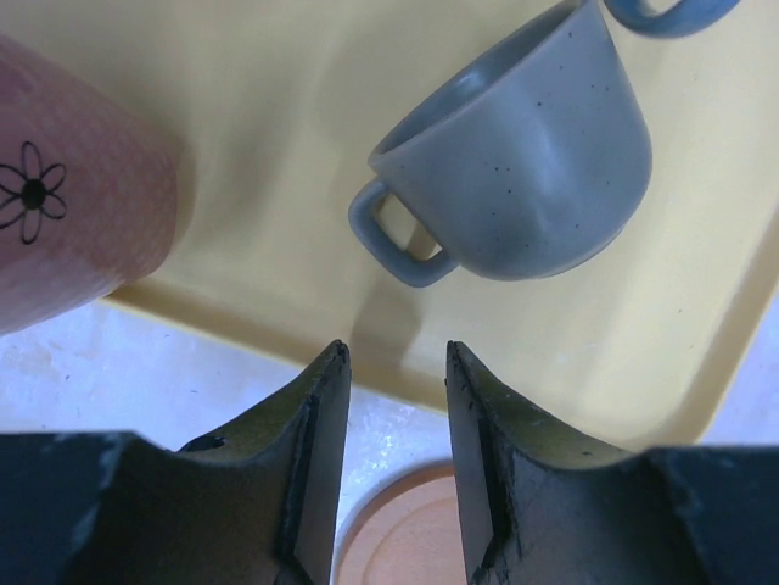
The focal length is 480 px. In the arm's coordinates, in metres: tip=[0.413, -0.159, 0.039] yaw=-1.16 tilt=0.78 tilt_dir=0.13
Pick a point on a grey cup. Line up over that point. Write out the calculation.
Grey cup: at (520, 163)
Where the gripper would land: (385, 342)
Offset right in the image ~ 0.016 m
Offset up in the image ~ 0.052 m
Image right, in the arm's axes = (cos(yaw), sin(yaw)) = (cos(-1.16), sin(-1.16)) = (0.399, -0.917)
Image up, in the arm's axes = (-sin(yaw), cos(yaw)) = (0.917, 0.399)
Move = offset right * image right + offset up * image up = 0.016 * (0.399, -0.917) + 0.052 * (0.917, 0.399) = (0.054, 0.006) m
Goal = tip + move = (0.413, -0.159) + (0.054, 0.006) = (0.467, -0.153) m
Length of the move = sqrt(0.054**2 + 0.006**2) = 0.054 m
Lined up before moving (within 0.02 m)? 0.054 >= 0.02, so no
